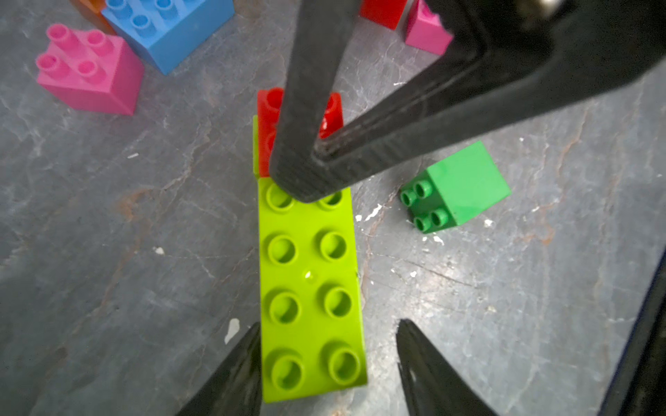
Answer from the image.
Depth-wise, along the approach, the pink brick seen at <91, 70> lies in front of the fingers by 7.3 centimeters.
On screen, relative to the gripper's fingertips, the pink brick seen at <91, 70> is higher.
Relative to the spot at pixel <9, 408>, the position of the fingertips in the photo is higher.
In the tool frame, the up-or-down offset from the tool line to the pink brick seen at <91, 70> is 9.3 centimeters up.
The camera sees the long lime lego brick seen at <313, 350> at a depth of 7.1 centimeters.
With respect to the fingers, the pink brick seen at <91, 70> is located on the left.
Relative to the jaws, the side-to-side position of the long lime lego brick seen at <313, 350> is 0.5 centimeters to the left.
